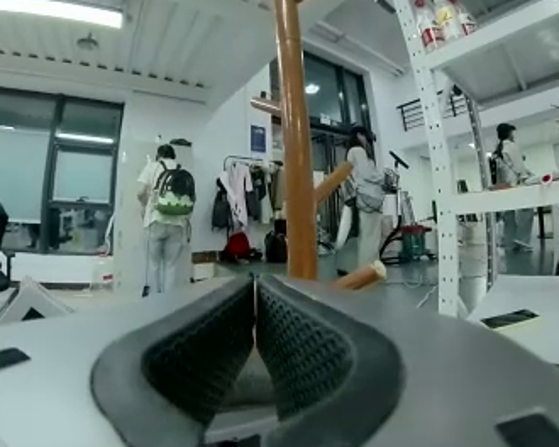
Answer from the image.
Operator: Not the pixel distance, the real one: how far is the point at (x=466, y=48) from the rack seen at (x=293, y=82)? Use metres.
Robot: Close to 0.62 meters.
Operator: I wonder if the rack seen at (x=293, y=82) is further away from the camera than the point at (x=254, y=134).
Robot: No
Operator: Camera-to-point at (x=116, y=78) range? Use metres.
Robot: Depth: 2.58 meters.
